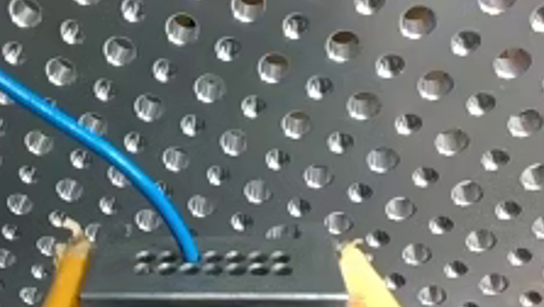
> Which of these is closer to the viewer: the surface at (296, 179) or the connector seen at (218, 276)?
That would be the connector seen at (218, 276).
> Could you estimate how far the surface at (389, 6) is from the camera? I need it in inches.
Roughly 7.8 inches from the viewpoint.
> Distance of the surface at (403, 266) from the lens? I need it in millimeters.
Roughly 251 millimeters from the viewpoint.
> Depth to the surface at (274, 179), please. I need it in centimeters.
Its depth is about 23.3 centimeters.
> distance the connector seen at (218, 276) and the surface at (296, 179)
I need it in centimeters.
Just about 12.0 centimeters.
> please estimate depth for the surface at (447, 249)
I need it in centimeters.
Close to 24.6 centimeters.
